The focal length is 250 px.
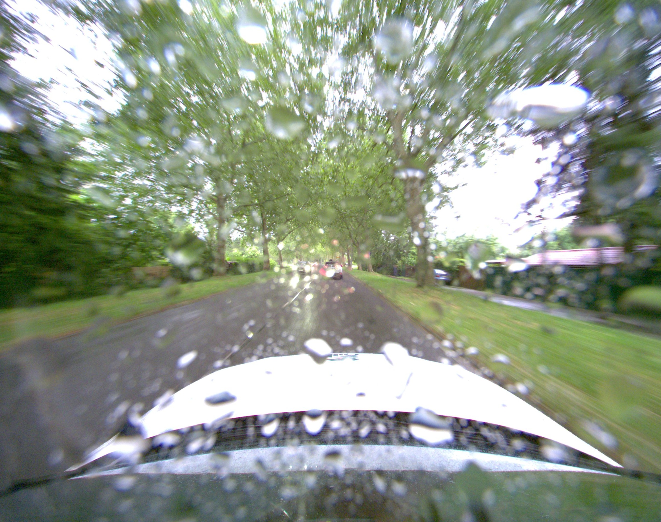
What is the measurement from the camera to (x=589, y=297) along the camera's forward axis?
10435 millimetres

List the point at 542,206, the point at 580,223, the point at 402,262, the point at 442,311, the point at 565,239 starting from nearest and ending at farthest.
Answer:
the point at 442,311 → the point at 542,206 → the point at 580,223 → the point at 402,262 → the point at 565,239

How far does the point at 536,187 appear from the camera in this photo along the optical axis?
42.0 feet

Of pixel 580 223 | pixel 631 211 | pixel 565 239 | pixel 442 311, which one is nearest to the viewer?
pixel 442 311

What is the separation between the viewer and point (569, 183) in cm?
1205

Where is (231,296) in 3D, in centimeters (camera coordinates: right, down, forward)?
(-453, 158, 1085)

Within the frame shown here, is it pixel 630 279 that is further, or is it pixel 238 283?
pixel 238 283

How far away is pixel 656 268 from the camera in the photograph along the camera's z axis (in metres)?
8.29

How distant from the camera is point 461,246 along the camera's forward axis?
26.7m

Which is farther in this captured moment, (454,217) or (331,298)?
(454,217)

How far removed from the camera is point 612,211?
730 cm

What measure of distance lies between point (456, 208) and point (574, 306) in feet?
27.3

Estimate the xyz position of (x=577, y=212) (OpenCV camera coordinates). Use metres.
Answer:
(11.41, -2.16, 11.65)

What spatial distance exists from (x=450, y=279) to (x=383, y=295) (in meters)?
14.3

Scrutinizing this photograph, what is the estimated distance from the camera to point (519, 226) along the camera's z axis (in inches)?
565

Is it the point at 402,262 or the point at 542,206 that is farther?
the point at 402,262

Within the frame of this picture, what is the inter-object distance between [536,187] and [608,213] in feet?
20.6

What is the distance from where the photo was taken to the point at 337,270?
66.8 ft

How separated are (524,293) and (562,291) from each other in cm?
242

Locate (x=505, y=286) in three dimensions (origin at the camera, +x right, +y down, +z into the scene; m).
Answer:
(10.78, 1.71, 15.64)

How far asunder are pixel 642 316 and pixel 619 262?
3.05 metres

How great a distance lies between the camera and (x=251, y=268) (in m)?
43.3

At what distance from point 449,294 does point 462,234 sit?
20.1 meters
